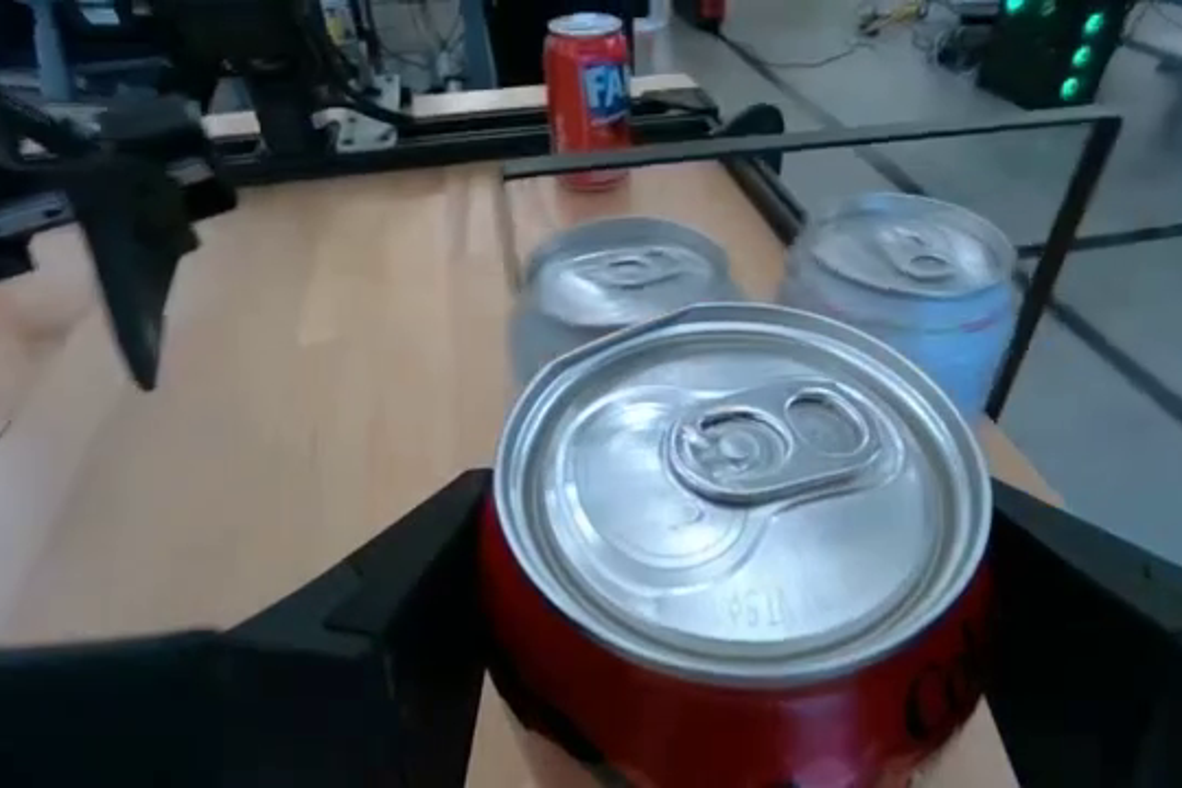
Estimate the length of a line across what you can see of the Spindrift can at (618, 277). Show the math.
True span ≈ 5.8 cm
Endpoints: (513, 319), (712, 241)
Apparent span = √((712 − 513)² + (319 − 241)²) = 214 px
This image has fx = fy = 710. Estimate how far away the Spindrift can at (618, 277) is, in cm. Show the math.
Distance = focal length × true span ÷ apparent span = 710 × 5.8 ÷ 214 = 19.2 cm
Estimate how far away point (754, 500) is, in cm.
8.1
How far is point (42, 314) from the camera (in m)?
0.47
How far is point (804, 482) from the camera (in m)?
0.08
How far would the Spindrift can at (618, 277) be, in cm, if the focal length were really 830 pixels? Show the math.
Distance = focal length × true span ÷ apparent span = 830 × 5.8 ÷ 214 = 22.5 cm
